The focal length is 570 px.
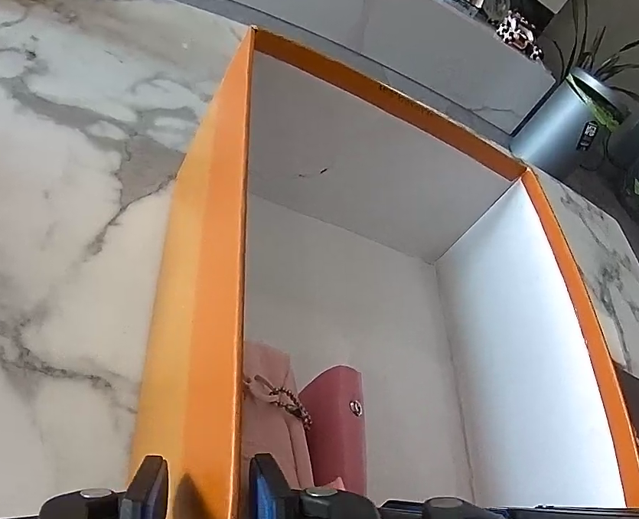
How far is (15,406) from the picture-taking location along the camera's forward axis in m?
0.21

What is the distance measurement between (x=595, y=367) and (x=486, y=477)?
96 mm

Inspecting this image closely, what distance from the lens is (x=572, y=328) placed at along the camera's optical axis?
11.85 inches

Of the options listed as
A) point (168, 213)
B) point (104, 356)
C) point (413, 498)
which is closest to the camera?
point (104, 356)

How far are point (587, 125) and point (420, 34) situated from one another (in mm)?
640

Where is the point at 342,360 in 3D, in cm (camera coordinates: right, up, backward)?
(1.4, -5.8, -32.9)

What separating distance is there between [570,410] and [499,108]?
6.409 ft

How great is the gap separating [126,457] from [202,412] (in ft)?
0.32

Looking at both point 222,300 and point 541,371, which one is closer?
point 222,300

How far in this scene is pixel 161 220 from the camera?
0.33m

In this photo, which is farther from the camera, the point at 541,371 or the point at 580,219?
the point at 580,219

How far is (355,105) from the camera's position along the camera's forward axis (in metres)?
0.34

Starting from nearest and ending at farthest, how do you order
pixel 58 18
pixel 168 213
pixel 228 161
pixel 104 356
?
pixel 228 161, pixel 104 356, pixel 168 213, pixel 58 18

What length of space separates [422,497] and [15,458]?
214mm

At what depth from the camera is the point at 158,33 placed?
47.4cm

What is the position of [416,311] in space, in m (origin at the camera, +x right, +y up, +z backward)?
(0.068, -0.035, -0.395)

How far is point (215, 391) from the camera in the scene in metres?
0.15

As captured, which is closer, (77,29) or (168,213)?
(168,213)

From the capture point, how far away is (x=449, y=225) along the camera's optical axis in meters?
0.41

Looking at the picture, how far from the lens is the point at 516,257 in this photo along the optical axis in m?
0.36

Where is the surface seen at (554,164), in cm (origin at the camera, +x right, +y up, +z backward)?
(85.2, 35.5, -192.2)

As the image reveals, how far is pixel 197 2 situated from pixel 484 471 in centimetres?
154.4

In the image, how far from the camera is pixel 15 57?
1.180ft
